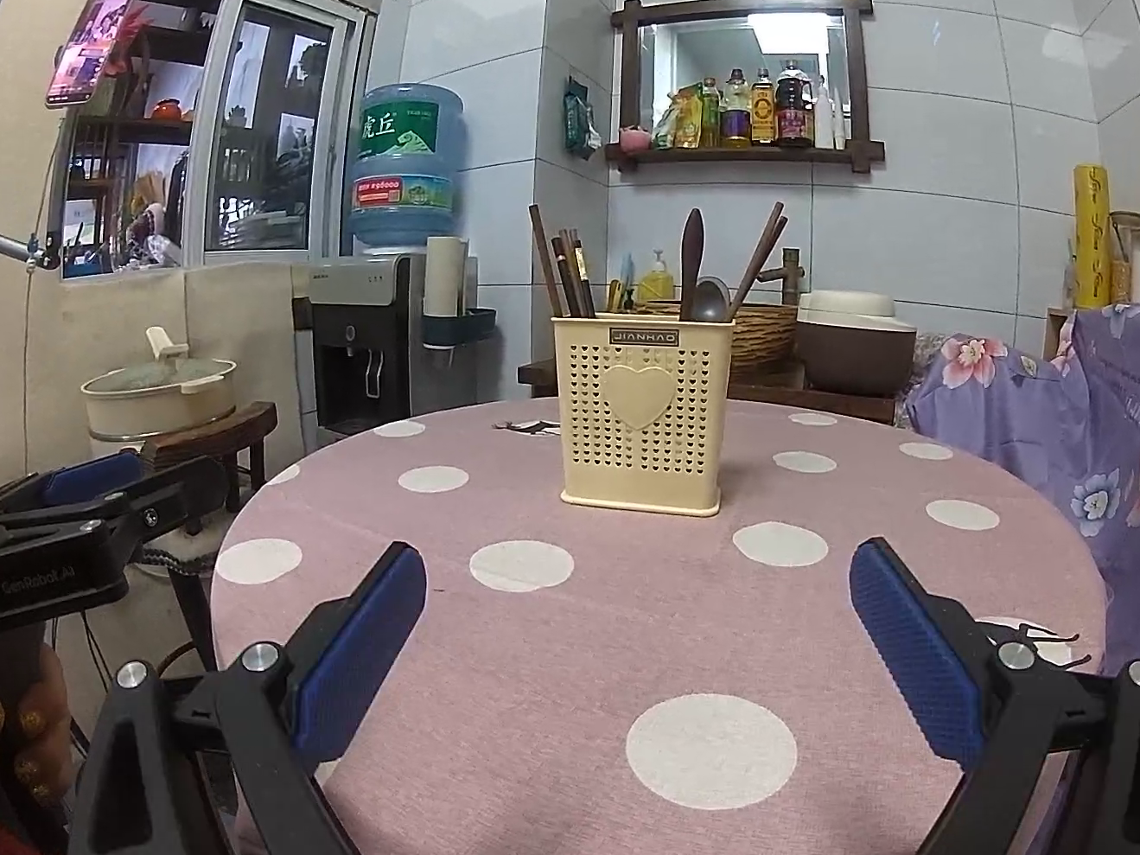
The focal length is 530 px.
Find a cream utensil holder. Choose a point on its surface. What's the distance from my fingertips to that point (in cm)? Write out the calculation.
Where the fingertips would meet: pixel (642, 539), depth ≈ 12.9 cm
Cream utensil holder: pixel (643, 411), depth ≈ 41.0 cm
Forward = object depth - fingertip depth = 41.0 - 12.9 = 28.1 cm
Right of the fingertips ≈ 0.3 cm
Down from the fingertips ≈ -2.2 cm
Distance = √(forward² + right² + down²) = √(28.1² + 0.3² + (-2.2)²) = 28.2 cm
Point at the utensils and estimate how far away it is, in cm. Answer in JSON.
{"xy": [691, 254], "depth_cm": 38.1}
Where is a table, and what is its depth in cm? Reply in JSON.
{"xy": [550, 666], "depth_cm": 23.6}
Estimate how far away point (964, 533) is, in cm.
36.2
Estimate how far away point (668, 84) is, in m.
1.383
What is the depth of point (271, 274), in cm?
100.3
